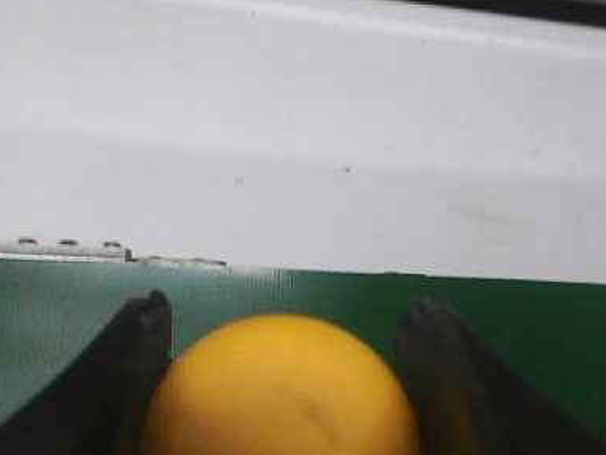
nearer item, pixel 284,416 vs the belt at 2,339 = pixel 284,416
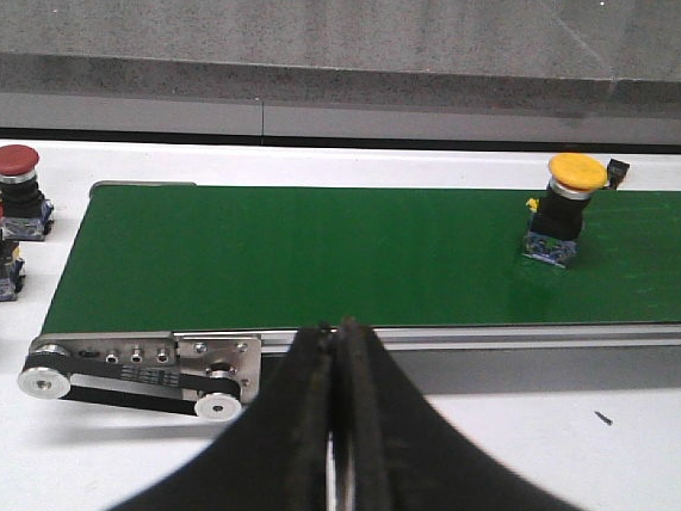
nearer item, pixel 472,81 vs the yellow button at 565,203 = yellow button at 565,203
